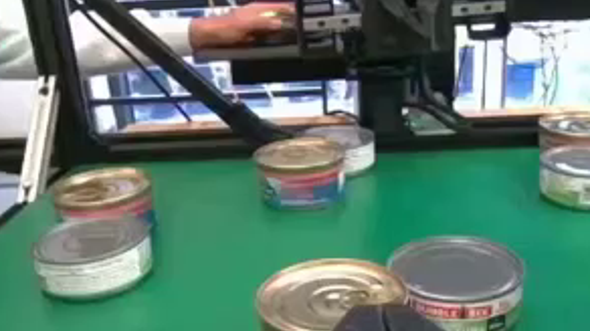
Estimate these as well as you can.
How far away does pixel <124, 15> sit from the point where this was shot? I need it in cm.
75.1 cm
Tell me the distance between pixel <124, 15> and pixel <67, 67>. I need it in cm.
9.2 cm
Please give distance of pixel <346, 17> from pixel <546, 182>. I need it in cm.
22.9 cm
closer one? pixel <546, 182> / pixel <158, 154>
pixel <546, 182>
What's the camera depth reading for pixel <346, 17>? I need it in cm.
57.6 cm
